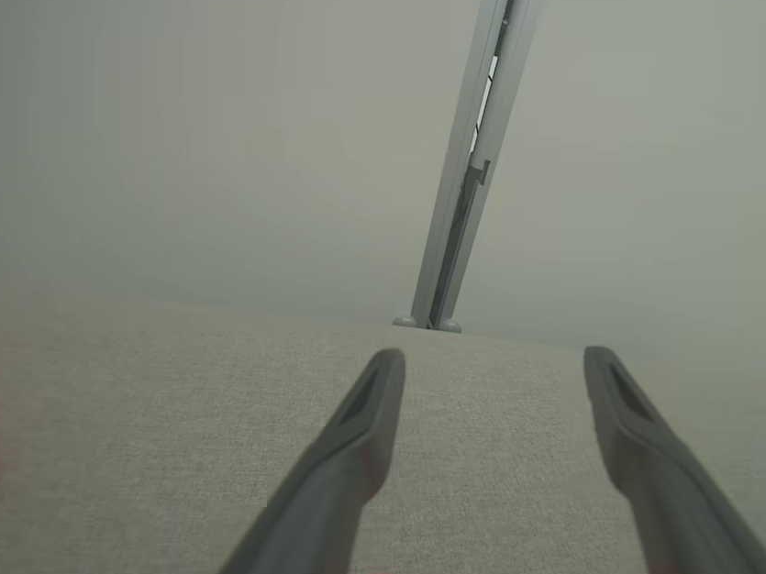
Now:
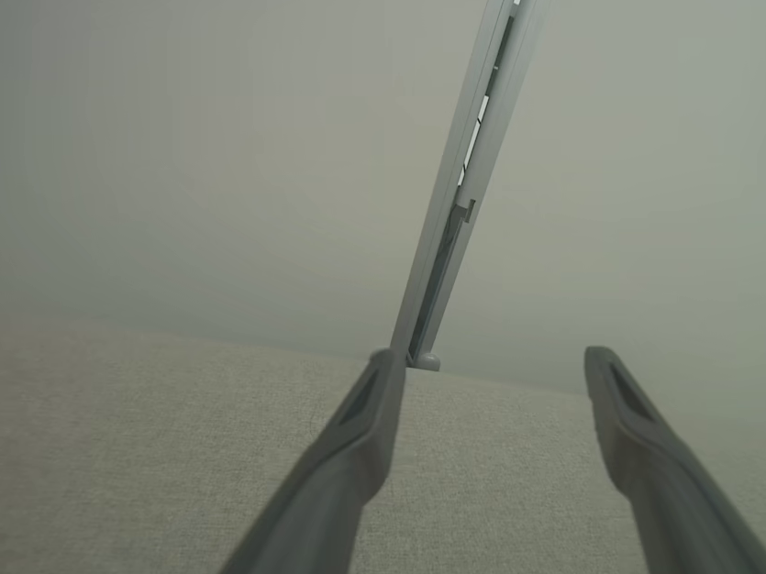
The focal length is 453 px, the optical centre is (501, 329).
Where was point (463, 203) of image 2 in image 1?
[478, 164]
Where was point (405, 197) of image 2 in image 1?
[418, 162]
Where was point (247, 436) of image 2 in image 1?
[278, 392]
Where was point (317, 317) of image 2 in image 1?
[339, 288]
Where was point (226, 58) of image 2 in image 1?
[232, 27]
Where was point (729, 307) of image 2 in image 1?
[754, 262]
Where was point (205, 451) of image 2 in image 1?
[238, 406]
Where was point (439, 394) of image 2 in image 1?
[462, 353]
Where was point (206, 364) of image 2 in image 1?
[234, 329]
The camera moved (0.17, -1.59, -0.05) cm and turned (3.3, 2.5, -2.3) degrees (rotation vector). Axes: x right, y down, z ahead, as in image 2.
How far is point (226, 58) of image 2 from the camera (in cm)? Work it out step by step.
Match in image 1: (232, 27)
Lens distortion: too large to triangulate
Depth by eye ≈ 49.7 cm
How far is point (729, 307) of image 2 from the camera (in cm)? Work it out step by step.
Match in image 1: (754, 262)
Lens distortion: small
Corrected for the turn = (754, 262) rotated by (-3.3, -2.5, 2.3) degrees = (729, 299)
Disparity in y = 299 - 307 = -8 px, too small to triangulate
Depth by eye ≈ 84.4 cm
